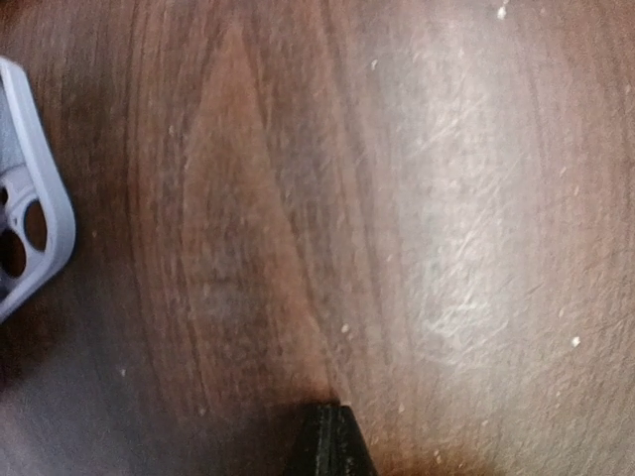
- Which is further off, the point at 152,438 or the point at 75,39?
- The point at 152,438
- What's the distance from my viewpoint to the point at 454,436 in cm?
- 10.2 centimeters
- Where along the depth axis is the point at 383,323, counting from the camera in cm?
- 9.1 centimeters
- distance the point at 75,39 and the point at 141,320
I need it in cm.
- 8.9 centimeters
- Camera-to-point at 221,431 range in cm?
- 9.2 centimeters
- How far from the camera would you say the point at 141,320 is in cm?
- 8.4 centimeters
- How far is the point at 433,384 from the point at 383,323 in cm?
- 2.9 centimeters
